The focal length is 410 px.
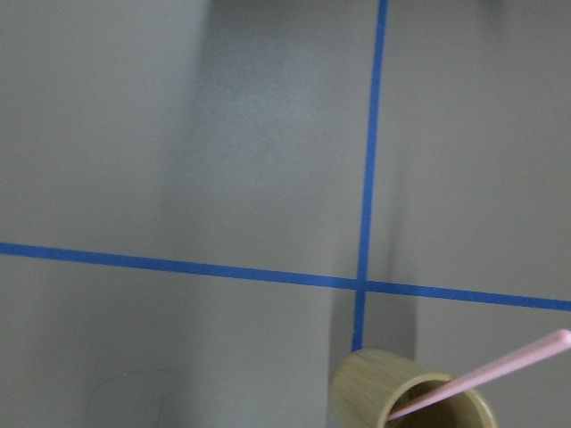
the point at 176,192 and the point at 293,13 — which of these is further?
the point at 293,13

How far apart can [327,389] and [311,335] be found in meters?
0.049

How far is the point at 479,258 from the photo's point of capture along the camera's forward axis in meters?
0.416

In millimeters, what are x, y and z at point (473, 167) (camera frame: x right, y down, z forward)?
(196, -48, 433)

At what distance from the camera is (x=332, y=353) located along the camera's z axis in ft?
1.245

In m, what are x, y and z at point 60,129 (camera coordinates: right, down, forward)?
(-0.211, -0.077, 0.383)

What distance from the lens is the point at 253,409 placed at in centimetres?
36.2

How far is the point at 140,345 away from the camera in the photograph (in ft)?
1.178

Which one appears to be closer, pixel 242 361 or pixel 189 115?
pixel 242 361

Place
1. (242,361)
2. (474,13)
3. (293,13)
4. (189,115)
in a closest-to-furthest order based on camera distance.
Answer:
(242,361), (189,115), (293,13), (474,13)

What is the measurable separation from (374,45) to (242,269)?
27.6 cm

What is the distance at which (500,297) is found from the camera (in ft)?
1.350

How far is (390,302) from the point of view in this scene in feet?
1.297

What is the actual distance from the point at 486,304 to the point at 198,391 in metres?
0.286

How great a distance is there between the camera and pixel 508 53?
18.32 inches

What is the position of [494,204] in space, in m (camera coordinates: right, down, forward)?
(0.216, -0.008, 0.428)

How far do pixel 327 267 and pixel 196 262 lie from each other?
0.403 feet

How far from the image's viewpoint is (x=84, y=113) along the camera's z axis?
0.389 meters

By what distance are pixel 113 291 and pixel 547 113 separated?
1.596 ft

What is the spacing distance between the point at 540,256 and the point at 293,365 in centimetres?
27.7

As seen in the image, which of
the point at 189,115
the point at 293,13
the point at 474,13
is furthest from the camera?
the point at 474,13

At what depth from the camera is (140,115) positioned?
0.396 metres

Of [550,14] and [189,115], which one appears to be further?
[550,14]
